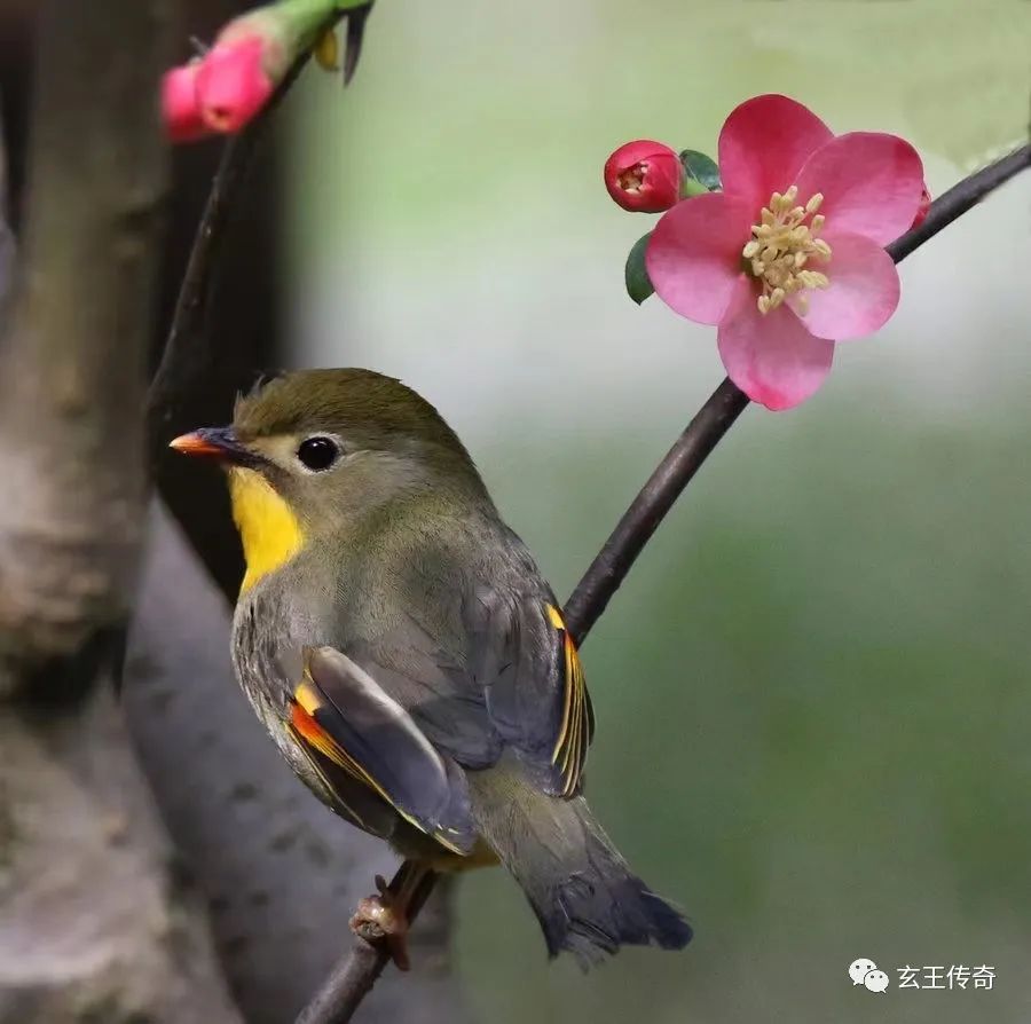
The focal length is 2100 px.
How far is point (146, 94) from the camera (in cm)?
33.9
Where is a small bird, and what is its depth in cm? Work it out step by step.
Location: (415, 653)
Edges: (268, 383), (589, 960)
Size in pixels = sqrt((589 - 268)**2 + (960 - 383)**2) = 660 px
Real size ~ 11.2 cm
Depth = focal length * real size / size in pixels = 2100 * 11.2 / 660 = 35.6 cm
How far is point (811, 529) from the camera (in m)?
0.439
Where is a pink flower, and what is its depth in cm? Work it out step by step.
Location: (789, 244)
Edges: (732, 379), (835, 136)
Size in pixels = sqrt((835 - 732)**2 + (379 - 136)**2) = 264 px
Real size ~ 4.3 cm
Depth = focal length * real size / size in pixels = 2100 * 4.3 / 264 = 34.2 cm
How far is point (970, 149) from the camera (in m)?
0.374
